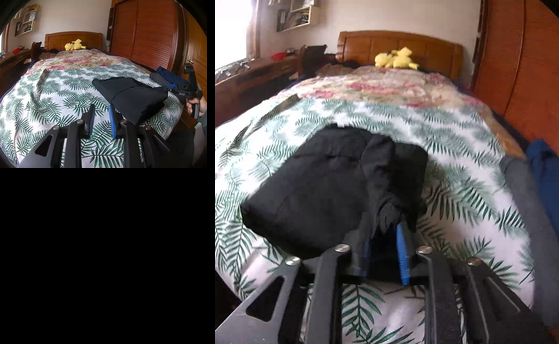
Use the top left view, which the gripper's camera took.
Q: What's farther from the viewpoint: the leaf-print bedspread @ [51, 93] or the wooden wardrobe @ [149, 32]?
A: The wooden wardrobe.
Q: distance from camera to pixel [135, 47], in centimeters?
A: Roughly 106.3 centimeters.
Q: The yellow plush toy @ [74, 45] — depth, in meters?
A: Roughly 1.480 meters.
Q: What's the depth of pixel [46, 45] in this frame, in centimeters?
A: Roughly 130.0 centimeters.
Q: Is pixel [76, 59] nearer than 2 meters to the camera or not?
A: Yes.
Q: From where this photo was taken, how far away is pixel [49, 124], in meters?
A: Roughly 0.190 meters.
